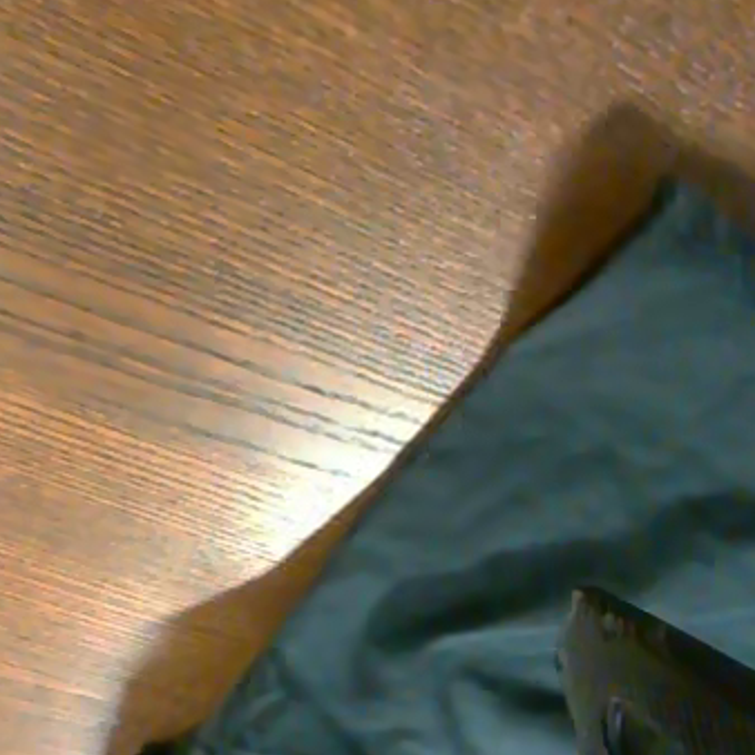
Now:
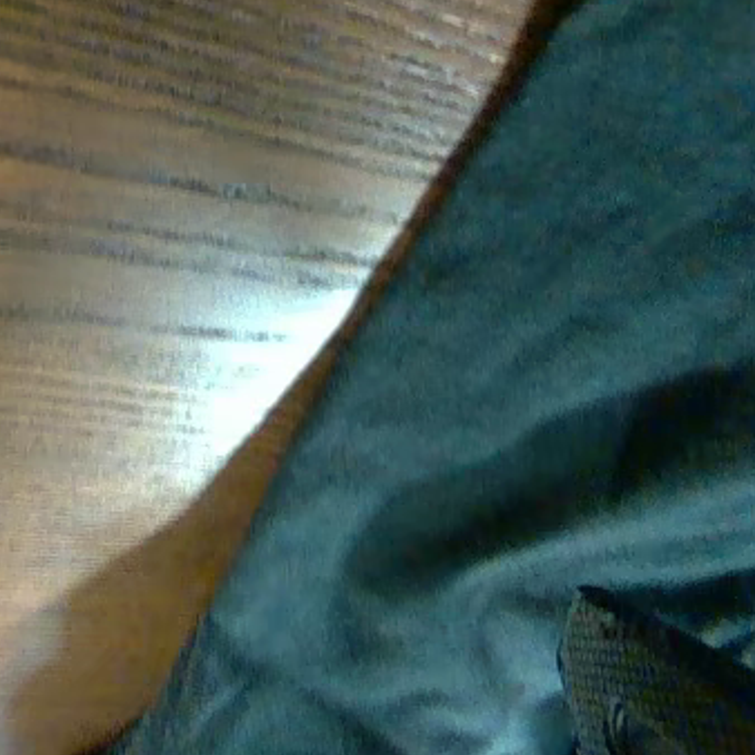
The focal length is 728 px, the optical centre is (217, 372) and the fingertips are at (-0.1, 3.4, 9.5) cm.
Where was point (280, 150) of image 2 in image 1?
[358, 378]
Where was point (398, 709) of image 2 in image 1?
[385, 739]
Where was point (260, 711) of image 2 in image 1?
[295, 716]
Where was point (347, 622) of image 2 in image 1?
[358, 668]
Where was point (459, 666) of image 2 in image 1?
[430, 712]
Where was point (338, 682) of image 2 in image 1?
[347, 711]
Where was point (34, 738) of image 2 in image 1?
[136, 720]
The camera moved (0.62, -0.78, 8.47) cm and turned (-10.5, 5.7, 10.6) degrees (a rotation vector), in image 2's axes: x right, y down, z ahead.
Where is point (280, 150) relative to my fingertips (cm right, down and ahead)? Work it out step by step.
Match in image 1: (358, 378)
Lens distortion: small
Without the rotation = (358, 378) rotated by (10.5, -5.7, -10.6) degrees = (272, 225)
Disparity in y = 225 - 150 = 75 px
Pixels from centre = 225 - 372 = -147 px
Depth = (focal length · move down - pixels from centre · move ahead) / disparity = (728 · (-0.78) - (-147) · 8.47) / 75 = (-567.84 - (-1245.09)) / 75 = 677.25 / 75 = 9.0 cm
Right of the camera = (x - centre x) · depth / focal length = (280 - 217) · 9.0 / 728 = 0.8 cm
Down from the camera = (y - centre y) · depth / focal length = (150 - 372) · 9.0 / 728 = -2.7 cm
Offset = (right, down, depth) - fingertips = (0.8, -2.7, 9.0) - (-0.1, 3.4, 9.5) = (0.9, -6.1, -0.5) cm
Would the fingertips close on that exact spot? no
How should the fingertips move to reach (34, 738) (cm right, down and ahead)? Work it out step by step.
Match in image 1: (136, 720)
Lens distortion: small
Without the rotation = (136, 720) rotated by (10.5, -5.7, -10.6) degrees = (120, 586)
Disparity in y = 586 - 738 = -152 px
Pixels from centre = 586 - 372 = 214 px
Depth = (focal length · move down - pixels from centre · move ahead) / disparity = (728 · (-0.78) - 214 · 8.47) / (-152) = (-567.84 - 1812.58) / (-152) = -2380.42 / (-152) = 15.7 cm
Right of the camera = (x - centre x) · depth / focal length = (34 - 217) · 15.7 / 728 = -3.9 cm
Down from the camera = (y - centre y) · depth / focal length = (738 - 372) · 15.7 / 728 = 7.9 cm
Offset = (right, down, depth) - fingertips = (-3.9, 7.9, 15.7) - (-0.1, 3.4, 9.5) = (-3.8, 4.5, 6.2) cm
Would the fingertips close on that exact spot? no
